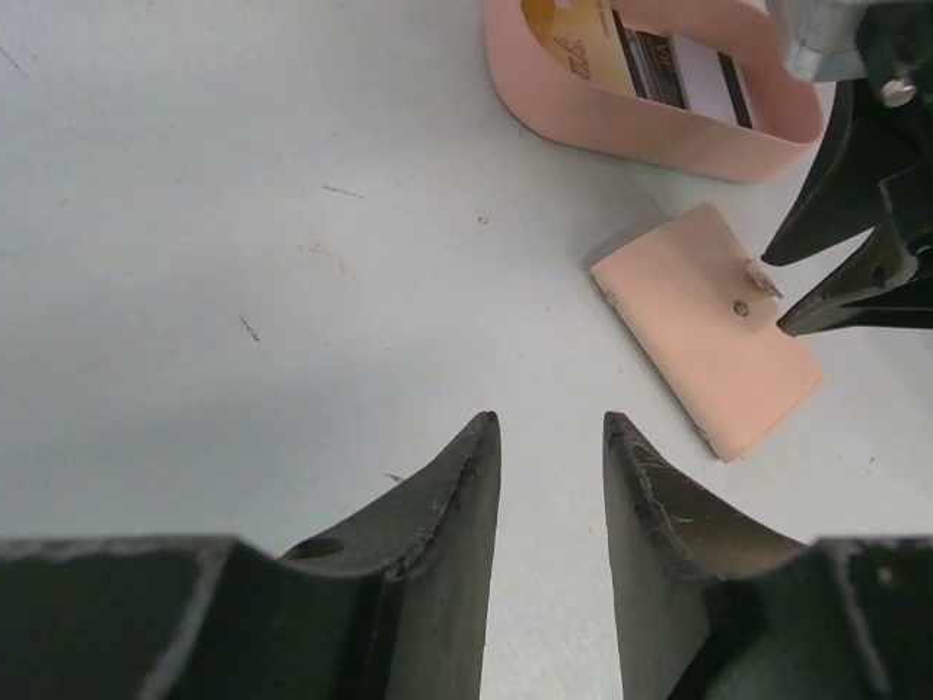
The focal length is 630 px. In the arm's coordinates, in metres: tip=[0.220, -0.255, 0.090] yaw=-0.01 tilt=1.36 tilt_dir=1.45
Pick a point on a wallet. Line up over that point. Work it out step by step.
Wallet: at (684, 285)
Where the gripper would land: (441, 497)
Offset right in the image ≈ 0.096 m
Offset up in the image ≈ 0.100 m
Image right, in the arm's axes = (cos(yaw), sin(yaw)) = (cos(-0.01), sin(-0.01)) = (1.000, -0.010)
Image up, in the arm's axes = (-sin(yaw), cos(yaw)) = (0.010, 1.000)
Move = offset right * image right + offset up * image up = 0.096 * (1.000, -0.010) + 0.100 * (0.010, 1.000) = (0.097, 0.099) m
Goal = tip + move = (0.220, -0.255) + (0.097, 0.099) = (0.317, -0.156) m
Distance to move = sqrt(0.097^2 + 0.099^2) = 0.139 m
Lined up before moving (within 0.02 m)? 0.139 >= 0.02, so no
